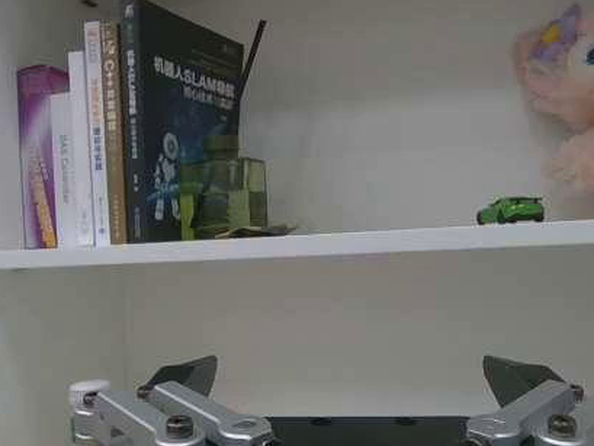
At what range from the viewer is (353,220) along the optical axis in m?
0.73

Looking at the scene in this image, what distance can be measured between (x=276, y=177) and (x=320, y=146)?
0.234 feet

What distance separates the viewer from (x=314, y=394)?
74.2cm

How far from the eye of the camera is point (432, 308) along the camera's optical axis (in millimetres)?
698

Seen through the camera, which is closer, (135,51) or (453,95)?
(135,51)

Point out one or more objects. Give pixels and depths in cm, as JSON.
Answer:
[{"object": "tiny green toy car", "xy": [509, 211], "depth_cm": 49.6}]

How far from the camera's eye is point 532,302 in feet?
2.18

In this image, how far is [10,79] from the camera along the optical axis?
65.5 cm

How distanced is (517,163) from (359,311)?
0.26 m

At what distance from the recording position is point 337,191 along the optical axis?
734 mm

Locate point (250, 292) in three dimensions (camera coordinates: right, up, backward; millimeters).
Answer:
(-62, -93, -767)

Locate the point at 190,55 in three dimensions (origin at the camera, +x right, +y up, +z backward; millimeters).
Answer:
(-124, 196, -682)

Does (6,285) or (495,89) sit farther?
(495,89)

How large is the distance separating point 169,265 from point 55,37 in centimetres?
32.3

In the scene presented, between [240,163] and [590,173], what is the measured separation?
0.37 m

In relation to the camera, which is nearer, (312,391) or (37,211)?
(37,211)

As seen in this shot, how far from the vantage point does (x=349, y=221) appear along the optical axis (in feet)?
2.39

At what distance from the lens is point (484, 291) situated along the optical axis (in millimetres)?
680
